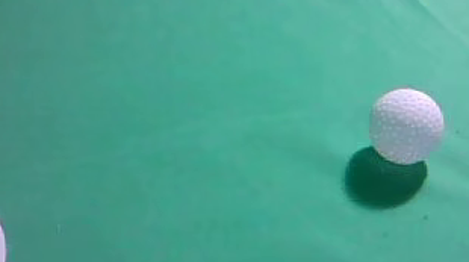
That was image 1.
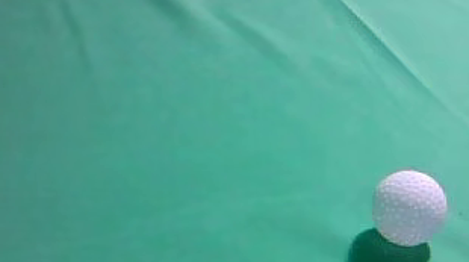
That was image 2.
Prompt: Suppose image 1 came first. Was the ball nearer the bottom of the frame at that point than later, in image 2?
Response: no

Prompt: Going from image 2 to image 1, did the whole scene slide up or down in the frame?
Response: up

